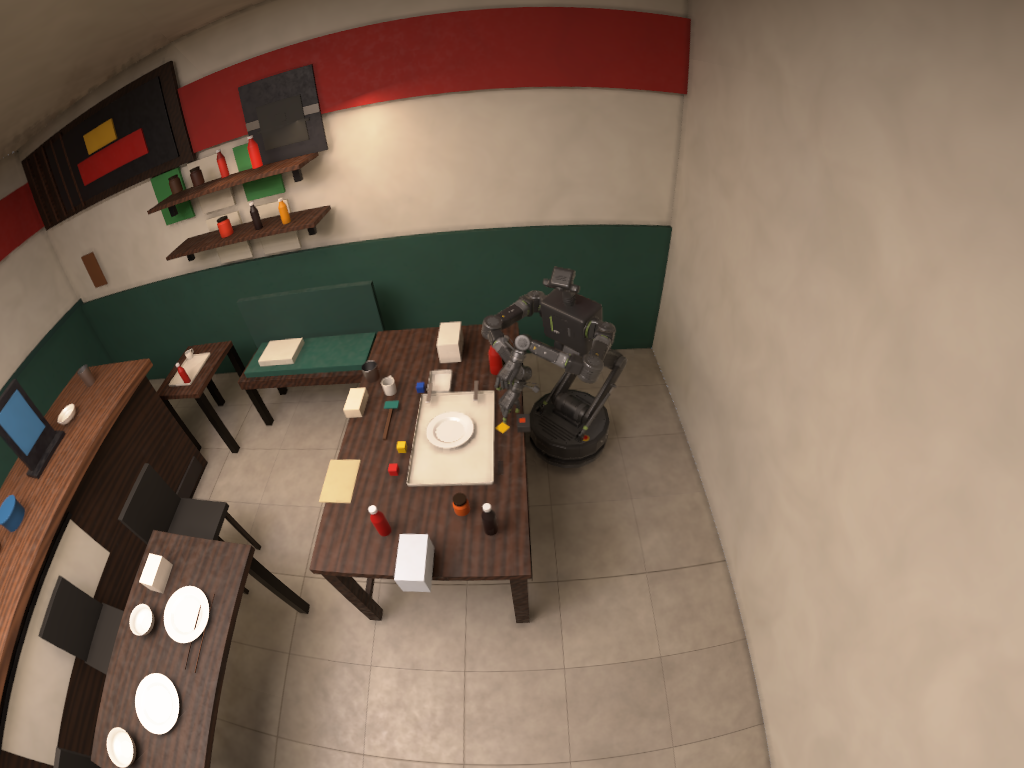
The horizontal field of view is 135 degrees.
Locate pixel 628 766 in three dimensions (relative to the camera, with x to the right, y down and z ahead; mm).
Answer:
(545, 1791, 1432)

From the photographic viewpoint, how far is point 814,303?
54.51 inches

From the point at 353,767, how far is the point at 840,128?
3.376 metres

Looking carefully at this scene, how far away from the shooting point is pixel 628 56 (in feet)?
6.678

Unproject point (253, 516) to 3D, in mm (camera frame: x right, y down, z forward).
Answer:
(-1774, 909, 2533)

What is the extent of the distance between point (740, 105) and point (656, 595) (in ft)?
8.478

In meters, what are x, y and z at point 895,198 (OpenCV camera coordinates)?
(1.149, -0.556, 0.860)

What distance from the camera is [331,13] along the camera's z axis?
179.9cm

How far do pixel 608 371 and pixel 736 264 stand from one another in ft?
5.159

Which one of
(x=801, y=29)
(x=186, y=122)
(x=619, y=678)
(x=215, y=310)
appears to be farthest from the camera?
(x=215, y=310)

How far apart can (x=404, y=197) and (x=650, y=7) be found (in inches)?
80.93

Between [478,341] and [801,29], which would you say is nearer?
[801,29]

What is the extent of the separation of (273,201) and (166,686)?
9.923 feet

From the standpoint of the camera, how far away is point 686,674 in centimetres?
174.6

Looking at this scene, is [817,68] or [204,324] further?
[204,324]

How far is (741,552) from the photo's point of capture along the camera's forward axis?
6.600 ft

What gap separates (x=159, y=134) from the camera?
2.036m

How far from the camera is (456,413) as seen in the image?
2.115 meters

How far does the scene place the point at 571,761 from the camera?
1.482m

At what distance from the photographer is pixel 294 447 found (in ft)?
9.785

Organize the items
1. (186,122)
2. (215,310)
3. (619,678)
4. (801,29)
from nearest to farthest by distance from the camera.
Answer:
(801,29) < (619,678) < (186,122) < (215,310)

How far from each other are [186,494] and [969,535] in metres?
4.106

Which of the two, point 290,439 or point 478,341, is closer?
point 478,341
